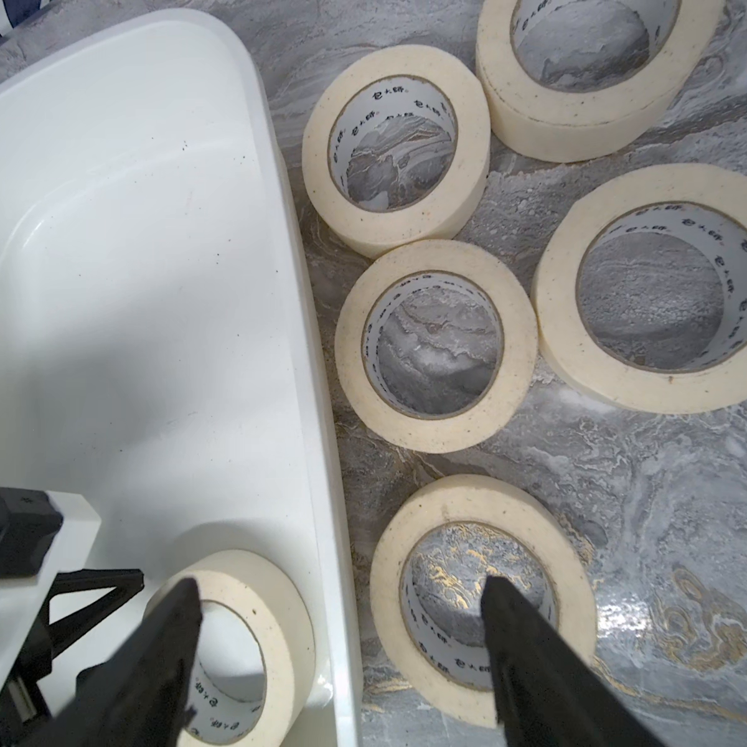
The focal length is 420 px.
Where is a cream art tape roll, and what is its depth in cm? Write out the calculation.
Location: (404, 81)
Edge pixels: (303, 174), (489, 123)
Span in pixels = √((489 − 303)² + (174 − 123)²) = 193 px
True span ≈ 11.5 cm
Distance = focal length × true span ÷ span in pixels = 420 × 11.5 ÷ 193 = 25.0 cm
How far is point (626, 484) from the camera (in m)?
0.24
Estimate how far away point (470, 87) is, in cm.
24.2
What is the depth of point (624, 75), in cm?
25.3
